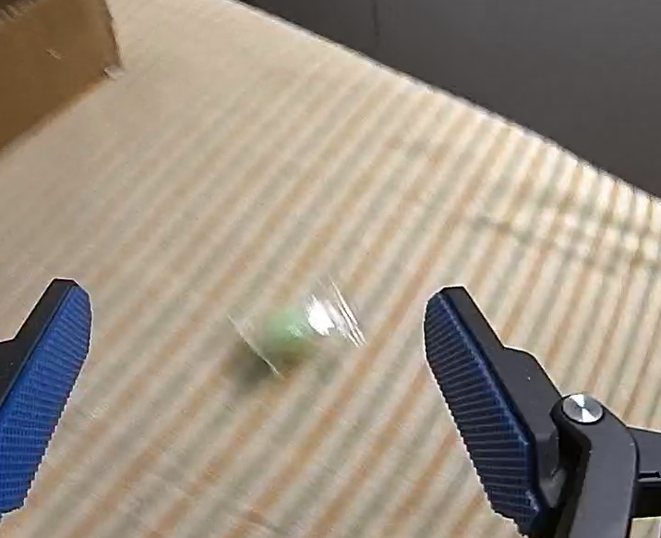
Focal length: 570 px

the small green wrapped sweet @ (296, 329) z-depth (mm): 193
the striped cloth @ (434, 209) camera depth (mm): 218
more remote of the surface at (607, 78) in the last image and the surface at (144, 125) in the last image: surface at (607, 78) in the last image
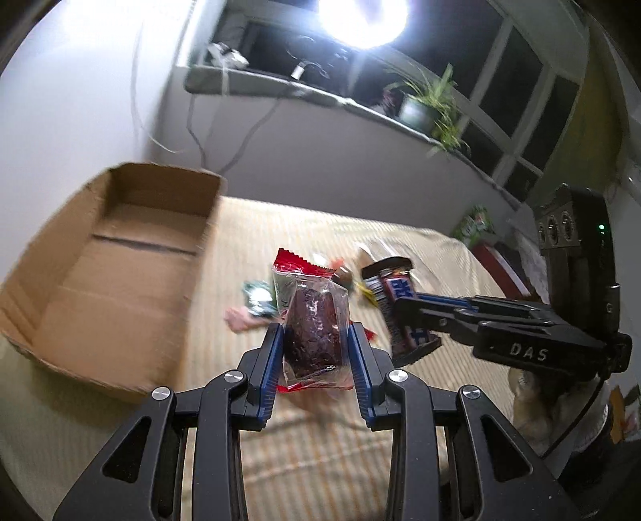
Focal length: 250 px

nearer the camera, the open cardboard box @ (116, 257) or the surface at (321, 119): open cardboard box @ (116, 257)
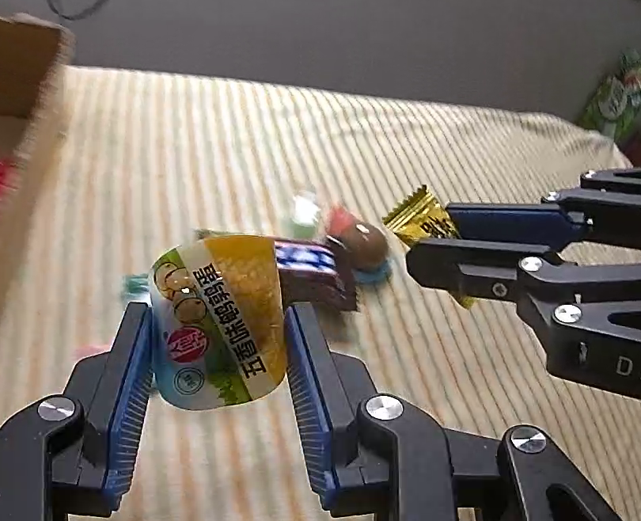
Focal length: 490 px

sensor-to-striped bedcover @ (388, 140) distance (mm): 340
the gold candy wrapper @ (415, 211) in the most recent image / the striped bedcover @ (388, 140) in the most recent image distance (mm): 170
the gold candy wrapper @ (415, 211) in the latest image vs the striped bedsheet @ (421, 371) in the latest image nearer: gold candy wrapper
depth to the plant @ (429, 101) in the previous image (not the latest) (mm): 607
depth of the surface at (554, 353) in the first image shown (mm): 193
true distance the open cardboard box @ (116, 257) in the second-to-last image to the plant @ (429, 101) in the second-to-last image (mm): 884
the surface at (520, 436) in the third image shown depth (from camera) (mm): 79
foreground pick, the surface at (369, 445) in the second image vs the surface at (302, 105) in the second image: surface at (369, 445) in the second image
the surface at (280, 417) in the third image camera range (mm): 187
